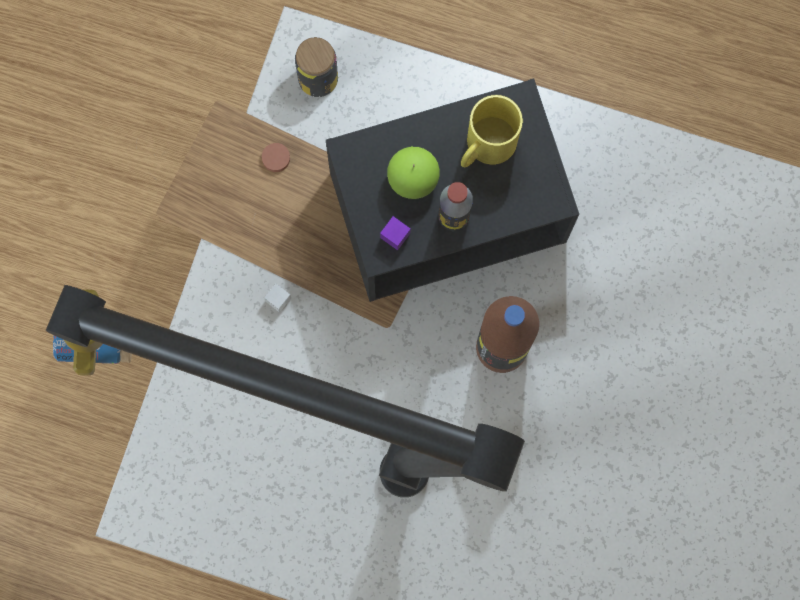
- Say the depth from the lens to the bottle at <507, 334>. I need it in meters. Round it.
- 2.7 m
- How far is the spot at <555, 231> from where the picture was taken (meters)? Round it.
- 3.0 m
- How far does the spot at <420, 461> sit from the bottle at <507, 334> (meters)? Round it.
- 0.3 m
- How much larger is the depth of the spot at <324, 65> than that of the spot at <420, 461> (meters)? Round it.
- 0.4 m
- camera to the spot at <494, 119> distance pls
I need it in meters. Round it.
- 2.8 m
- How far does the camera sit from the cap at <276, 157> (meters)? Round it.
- 3.0 m
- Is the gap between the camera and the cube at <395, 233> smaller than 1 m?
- no
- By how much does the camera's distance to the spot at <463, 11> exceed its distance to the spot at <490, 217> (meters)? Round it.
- 1.1 m
